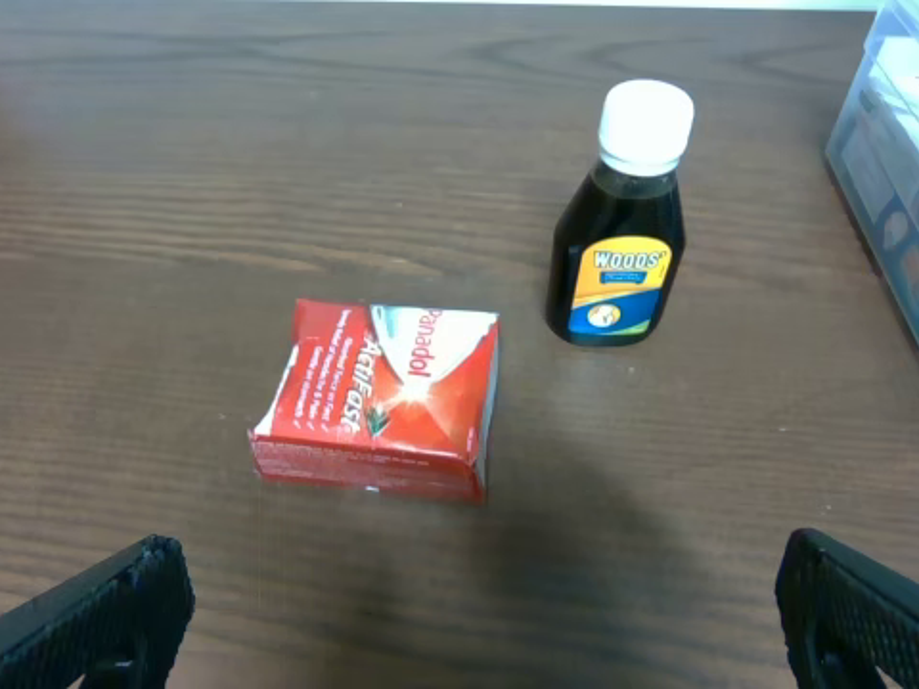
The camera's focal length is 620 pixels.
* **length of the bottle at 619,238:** 4.4 in
